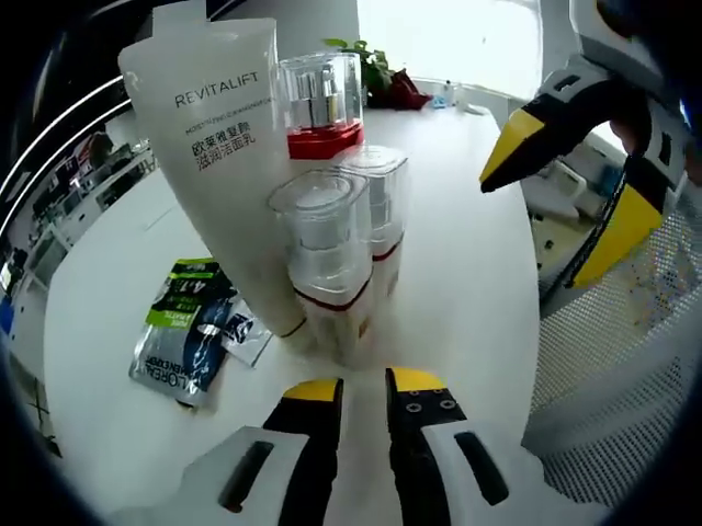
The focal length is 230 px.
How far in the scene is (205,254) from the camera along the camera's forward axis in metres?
0.235

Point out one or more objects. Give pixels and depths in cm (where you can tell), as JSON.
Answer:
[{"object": "potted plant", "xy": [374, 67], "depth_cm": 65.5}, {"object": "red band", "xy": [326, 143]}, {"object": "tall white Revitalift tube", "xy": [208, 144], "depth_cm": 5.4}, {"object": "white table", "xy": [461, 274], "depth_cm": 19.8}]

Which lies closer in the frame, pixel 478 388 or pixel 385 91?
pixel 478 388

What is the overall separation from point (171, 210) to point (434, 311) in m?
0.462

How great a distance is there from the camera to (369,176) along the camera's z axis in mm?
78

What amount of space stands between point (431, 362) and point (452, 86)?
156.4cm

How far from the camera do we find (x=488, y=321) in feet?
0.532

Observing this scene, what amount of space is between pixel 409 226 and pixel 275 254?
0.184 meters

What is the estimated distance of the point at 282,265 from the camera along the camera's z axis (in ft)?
0.326

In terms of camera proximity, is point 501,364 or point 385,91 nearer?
point 501,364

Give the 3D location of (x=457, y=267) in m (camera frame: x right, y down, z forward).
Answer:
(0.095, 0.004, 0.203)

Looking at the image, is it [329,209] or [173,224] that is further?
[173,224]

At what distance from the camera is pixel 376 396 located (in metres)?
0.132

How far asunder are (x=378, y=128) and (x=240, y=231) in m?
0.610

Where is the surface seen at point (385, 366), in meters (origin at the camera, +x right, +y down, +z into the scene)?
(0.020, 0.070, 0.146)

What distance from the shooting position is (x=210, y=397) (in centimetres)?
12.6

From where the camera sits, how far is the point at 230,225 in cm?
7.3

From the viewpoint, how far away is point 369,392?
0.134 metres
